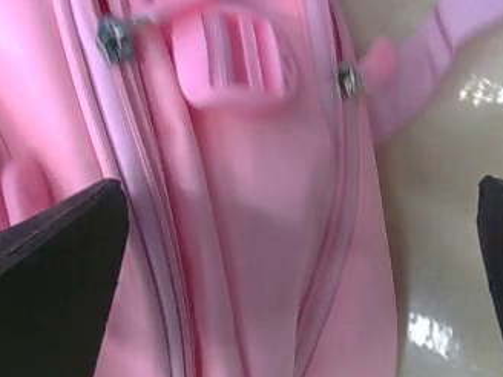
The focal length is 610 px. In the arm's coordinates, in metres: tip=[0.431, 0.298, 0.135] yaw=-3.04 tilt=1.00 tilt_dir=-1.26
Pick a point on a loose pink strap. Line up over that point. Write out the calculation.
Loose pink strap: pixel (493, 3)
Going straight down, the gripper lands at: (350, 187)
Error right in the image ≈ 0.046 m
Error up in the image ≈ 0.071 m
Image right, in the arm's axes = (cos(yaw), sin(yaw)) = (cos(-3.04), sin(-3.04)) = (-0.995, -0.101)
Image up, in the arm's axes = (-sin(yaw), cos(yaw)) = (0.101, -0.995)
Move = error right × image right + error up × image up = 0.046 × (-0.995, -0.101) + 0.071 × (0.101, -0.995) = (-0.039, -0.075) m
New position = tip + move = (0.431, 0.298) + (-0.039, -0.075) = (0.392, 0.223) m
Length of the move = √((-0.039)² + (-0.075)²) = 0.085 m
Lined up before moving (within 0.02 m)? 0.085 ≥ 0.02, so no
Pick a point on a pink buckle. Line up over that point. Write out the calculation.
Pink buckle: pixel (233, 57)
Going straight down, the gripper lands at: (350, 187)
Error right in the image ≈ -0.020 m
Error up in the image ≈ 0.035 m
Image right, in the arm's axes = (cos(yaw), sin(yaw)) = (cos(-3.04), sin(-3.04)) = (-0.995, -0.101)
Image up, in the arm's axes = (-sin(yaw), cos(yaw)) = (0.101, -0.995)
Move = error right × image right + error up × image up = -0.020 × (-0.995, -0.101) + 0.035 × (0.101, -0.995) = (0.023, -0.033) m
New position = tip + move = (0.431, 0.298) + (0.023, -0.033) = (0.454, 0.265) m
Length of the move = √(0.023² + (-0.033)²) = 0.040 m
Lined up before moving (within 0.02 m)? 0.040 ≥ 0.02, so no
